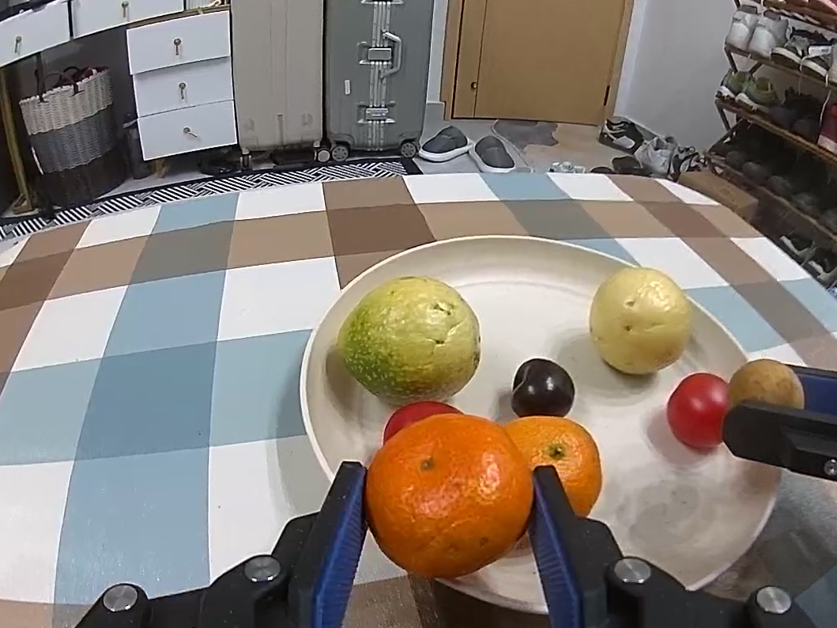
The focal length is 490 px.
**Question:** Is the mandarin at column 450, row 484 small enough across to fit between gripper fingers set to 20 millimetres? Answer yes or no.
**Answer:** No

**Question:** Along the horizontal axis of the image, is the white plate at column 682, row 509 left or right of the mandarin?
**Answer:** Right

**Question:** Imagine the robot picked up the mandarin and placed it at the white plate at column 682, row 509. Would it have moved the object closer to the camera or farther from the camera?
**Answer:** Farther

